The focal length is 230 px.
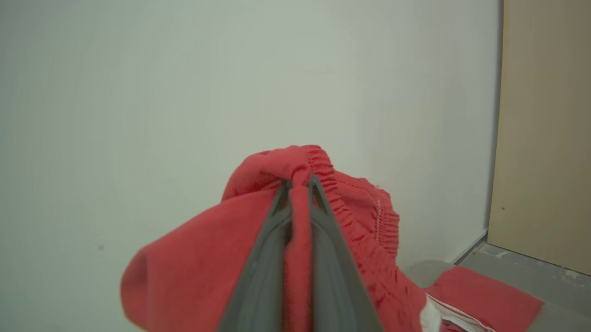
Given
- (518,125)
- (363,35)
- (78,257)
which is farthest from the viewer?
(518,125)

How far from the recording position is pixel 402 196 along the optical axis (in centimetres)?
69.2

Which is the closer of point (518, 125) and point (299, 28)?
point (299, 28)

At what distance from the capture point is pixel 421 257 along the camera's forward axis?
2.565 feet

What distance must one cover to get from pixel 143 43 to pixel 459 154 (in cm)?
99.2

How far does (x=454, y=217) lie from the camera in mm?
874

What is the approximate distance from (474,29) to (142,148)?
3.776 feet

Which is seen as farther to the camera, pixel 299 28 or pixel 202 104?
pixel 299 28

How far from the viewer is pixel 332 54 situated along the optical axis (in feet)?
1.64

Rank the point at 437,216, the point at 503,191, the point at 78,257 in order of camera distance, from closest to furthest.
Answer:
the point at 78,257
the point at 437,216
the point at 503,191

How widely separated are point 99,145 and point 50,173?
7.0 cm

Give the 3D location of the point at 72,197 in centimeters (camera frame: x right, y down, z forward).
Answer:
(-31.9, 3.2, 30.0)

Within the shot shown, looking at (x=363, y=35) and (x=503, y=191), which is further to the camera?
(x=503, y=191)

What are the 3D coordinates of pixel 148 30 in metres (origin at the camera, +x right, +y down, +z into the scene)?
(-0.226, -0.220, 0.326)

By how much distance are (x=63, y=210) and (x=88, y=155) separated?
0.08m

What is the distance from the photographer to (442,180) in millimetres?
789

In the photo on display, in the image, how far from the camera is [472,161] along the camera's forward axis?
35.25 inches

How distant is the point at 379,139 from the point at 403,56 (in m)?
0.26

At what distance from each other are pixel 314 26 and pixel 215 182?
1.255 ft

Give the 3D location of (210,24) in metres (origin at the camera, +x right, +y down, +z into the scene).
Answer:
(-0.146, -0.255, 0.368)

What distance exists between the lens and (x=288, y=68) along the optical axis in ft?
1.47

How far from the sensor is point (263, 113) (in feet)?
1.43

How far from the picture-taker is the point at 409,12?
61.5cm
